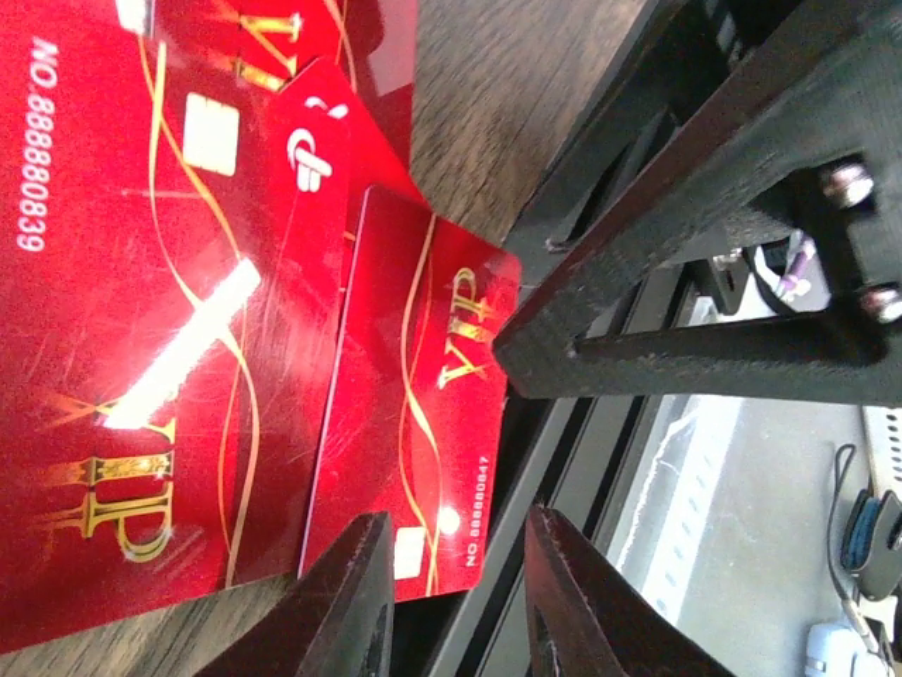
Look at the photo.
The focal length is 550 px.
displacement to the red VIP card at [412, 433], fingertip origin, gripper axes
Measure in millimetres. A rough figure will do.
10 mm left, 2 mm up, 31 mm forward
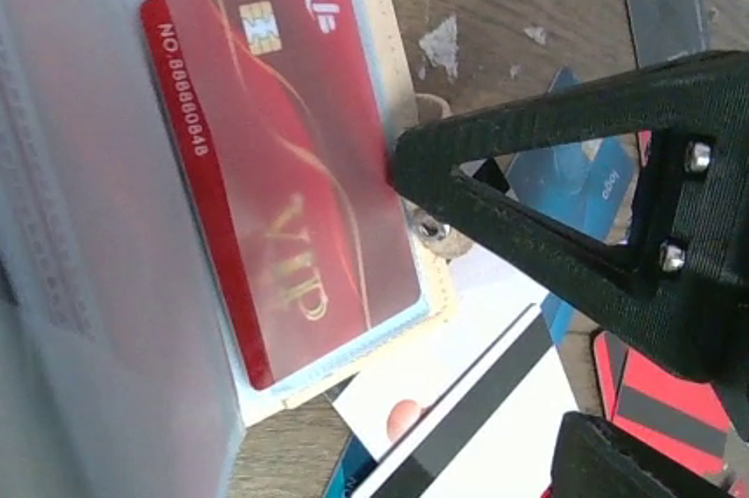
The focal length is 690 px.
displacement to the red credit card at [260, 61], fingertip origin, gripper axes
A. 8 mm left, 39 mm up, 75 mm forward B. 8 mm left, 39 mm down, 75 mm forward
A
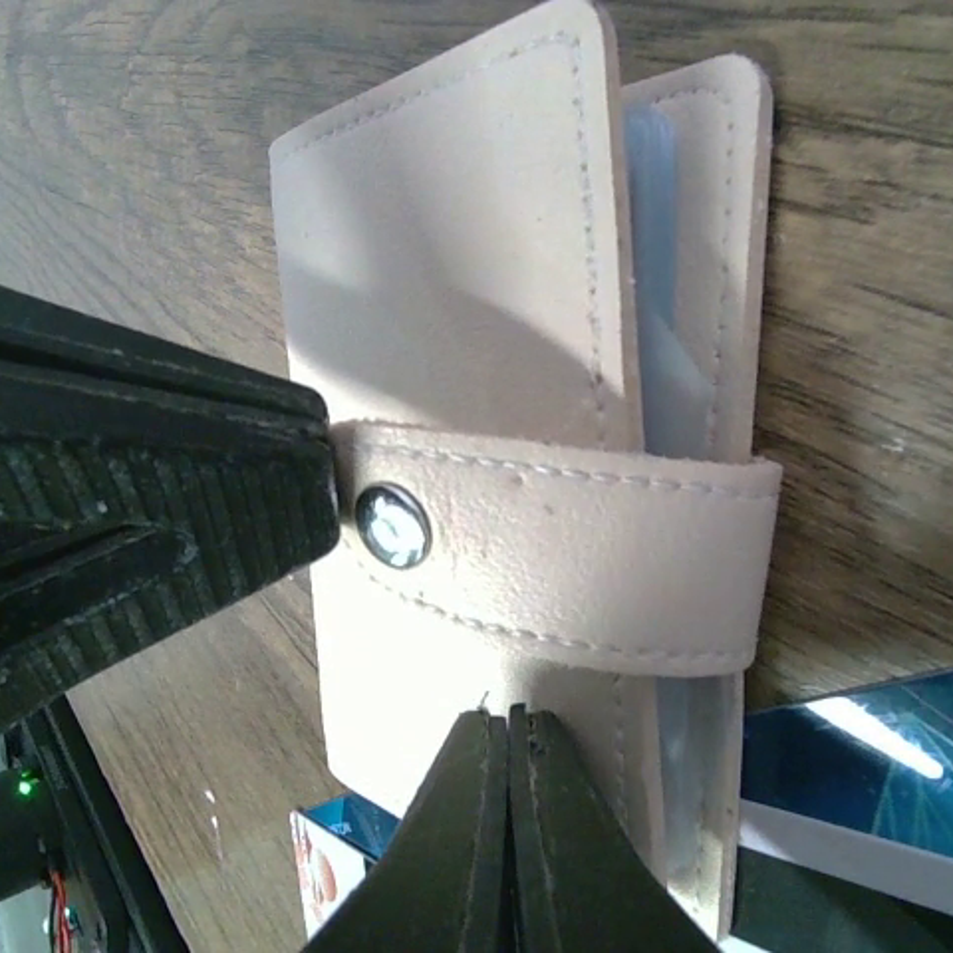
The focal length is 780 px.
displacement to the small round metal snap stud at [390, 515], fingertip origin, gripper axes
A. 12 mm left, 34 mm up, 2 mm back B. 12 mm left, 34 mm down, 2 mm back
A
